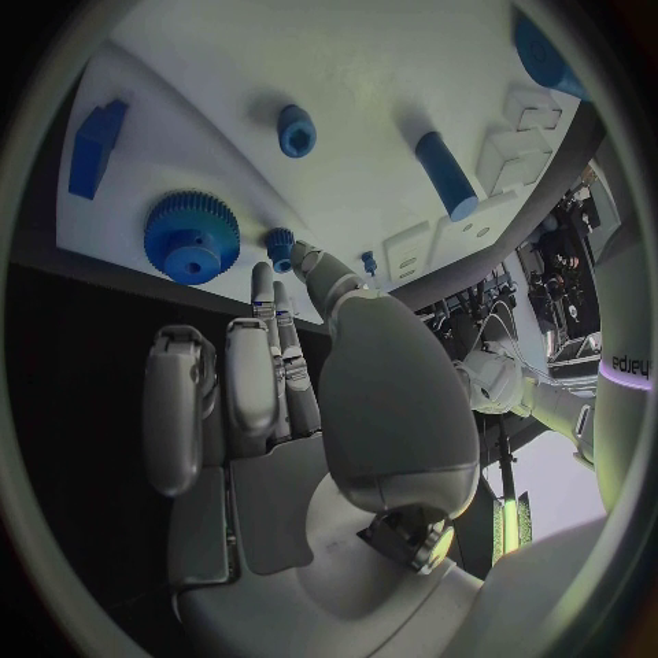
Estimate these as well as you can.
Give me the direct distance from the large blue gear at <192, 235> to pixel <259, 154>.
5.0 cm.
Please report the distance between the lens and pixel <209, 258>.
9.3 cm.
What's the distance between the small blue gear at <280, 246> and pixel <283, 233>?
0.8 cm.
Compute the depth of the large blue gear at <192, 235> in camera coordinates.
8.0 cm.
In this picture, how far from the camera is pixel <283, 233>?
12.1 cm.
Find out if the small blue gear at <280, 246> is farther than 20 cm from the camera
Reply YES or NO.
NO.
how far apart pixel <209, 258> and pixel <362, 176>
9.8 cm.
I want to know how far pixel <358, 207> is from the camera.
11.9 cm.
